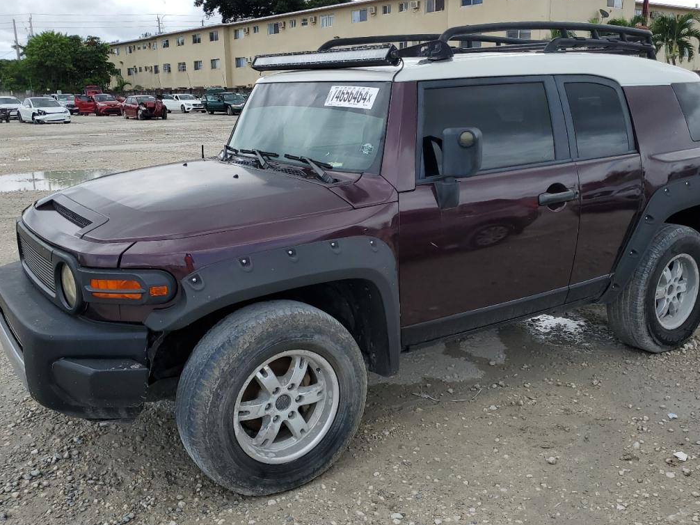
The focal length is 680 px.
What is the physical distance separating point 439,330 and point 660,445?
4.20ft

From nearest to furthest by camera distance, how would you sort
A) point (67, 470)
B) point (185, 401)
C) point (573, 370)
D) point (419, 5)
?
1. point (185, 401)
2. point (67, 470)
3. point (573, 370)
4. point (419, 5)

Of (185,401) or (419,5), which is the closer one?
(185,401)

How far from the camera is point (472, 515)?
2935mm

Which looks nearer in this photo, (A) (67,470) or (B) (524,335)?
(A) (67,470)

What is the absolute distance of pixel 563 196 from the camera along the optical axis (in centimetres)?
373

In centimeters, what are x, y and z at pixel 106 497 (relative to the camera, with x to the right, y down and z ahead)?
(-111, 107, 311)

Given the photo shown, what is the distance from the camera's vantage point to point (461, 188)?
11.2 ft

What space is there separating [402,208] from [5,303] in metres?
1.92

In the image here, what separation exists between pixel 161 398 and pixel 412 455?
4.16 feet

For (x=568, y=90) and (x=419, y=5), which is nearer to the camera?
(x=568, y=90)

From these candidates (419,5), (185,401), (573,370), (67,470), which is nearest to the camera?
(185,401)

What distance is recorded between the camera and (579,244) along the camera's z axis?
391 cm

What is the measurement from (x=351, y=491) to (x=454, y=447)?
66 cm

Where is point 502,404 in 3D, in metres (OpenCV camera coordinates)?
(0.89, 0.83, 3.96)

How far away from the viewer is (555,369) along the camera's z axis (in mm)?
4407

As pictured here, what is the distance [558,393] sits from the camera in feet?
13.4

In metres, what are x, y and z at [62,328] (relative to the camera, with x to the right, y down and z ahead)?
(-1.20, 0.27, 2.87)

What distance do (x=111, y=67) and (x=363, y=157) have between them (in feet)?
249

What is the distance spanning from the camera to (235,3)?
74396 millimetres

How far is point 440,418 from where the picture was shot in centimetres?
380

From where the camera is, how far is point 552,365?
4.45m

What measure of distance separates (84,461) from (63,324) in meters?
0.88
